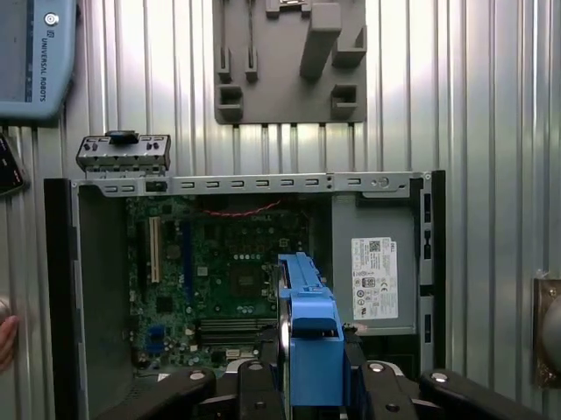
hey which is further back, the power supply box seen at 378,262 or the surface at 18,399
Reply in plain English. Farther: the surface at 18,399
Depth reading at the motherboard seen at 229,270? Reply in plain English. I'd say 18.3 inches.
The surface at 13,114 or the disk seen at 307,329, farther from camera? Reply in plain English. The surface at 13,114 is deeper.
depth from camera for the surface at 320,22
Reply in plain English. It's 13.0 inches away.
